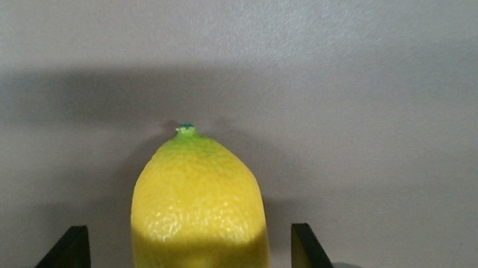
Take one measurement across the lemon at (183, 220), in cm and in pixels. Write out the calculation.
Real span ≈ 5.5 cm
Endpoints: (131, 220), (265, 220)
Apparent span = 265 - 131 = 134 px
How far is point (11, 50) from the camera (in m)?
0.17
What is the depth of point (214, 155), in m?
0.15
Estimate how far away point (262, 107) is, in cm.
17.6
